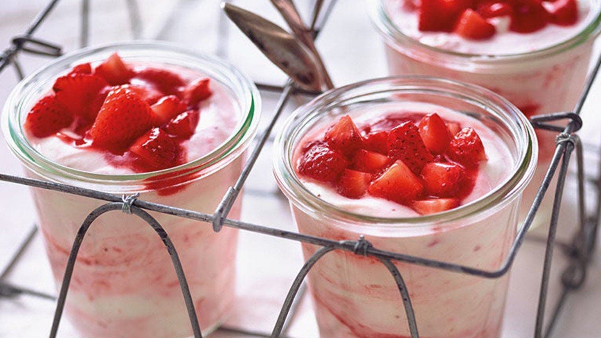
Quick check: how far is the dessert in glass near (407,201) from the strawberry piece near (121,121)? 102 millimetres
The point at (464,41) is how far from the point at (114,49)? 131 millimetres
the depth at the strawberry piece near (121,121)? 471 millimetres
So is the dessert in glass near (407,201) further from the camera than 900 millimetres, would you say? Nope
From the viewpoint of this shot, is the point at (470,238) under 1000 millimetres away? Yep
